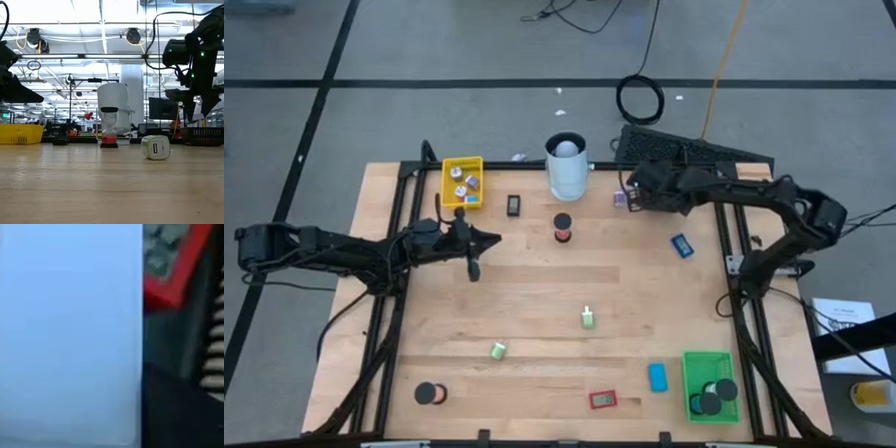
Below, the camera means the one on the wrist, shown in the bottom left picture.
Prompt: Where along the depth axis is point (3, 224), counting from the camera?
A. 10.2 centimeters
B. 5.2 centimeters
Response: A

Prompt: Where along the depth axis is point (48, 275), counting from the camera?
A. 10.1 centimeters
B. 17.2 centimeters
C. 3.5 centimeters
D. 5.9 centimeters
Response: A

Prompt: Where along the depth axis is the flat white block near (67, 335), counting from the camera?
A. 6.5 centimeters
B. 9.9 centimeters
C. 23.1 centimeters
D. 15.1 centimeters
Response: B

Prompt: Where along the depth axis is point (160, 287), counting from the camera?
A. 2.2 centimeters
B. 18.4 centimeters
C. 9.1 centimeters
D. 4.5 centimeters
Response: B

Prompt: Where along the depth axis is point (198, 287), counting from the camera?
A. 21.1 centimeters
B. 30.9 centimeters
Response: A

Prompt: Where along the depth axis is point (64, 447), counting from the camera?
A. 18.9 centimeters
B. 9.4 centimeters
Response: B

